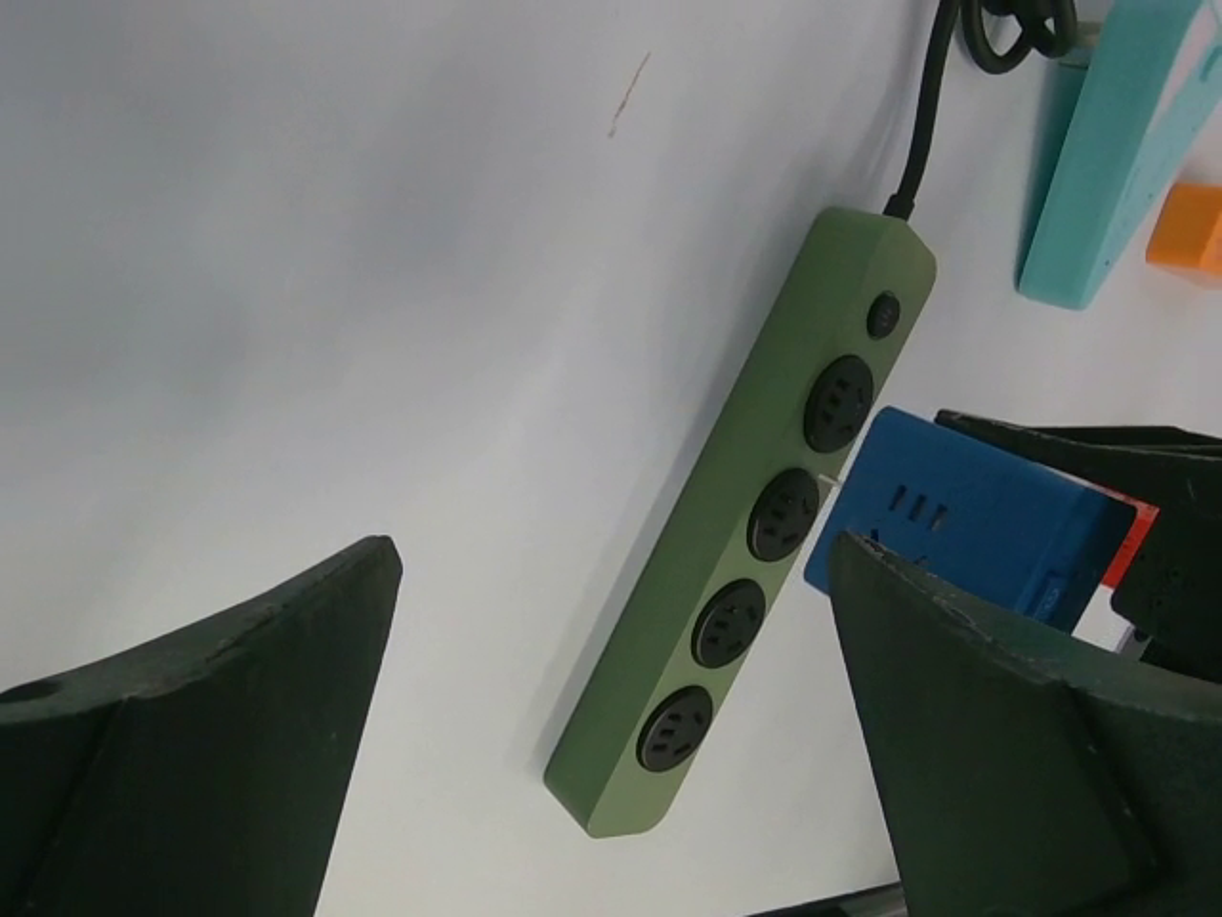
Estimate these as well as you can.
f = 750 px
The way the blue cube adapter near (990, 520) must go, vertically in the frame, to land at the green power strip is up.
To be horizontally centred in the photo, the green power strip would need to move left.
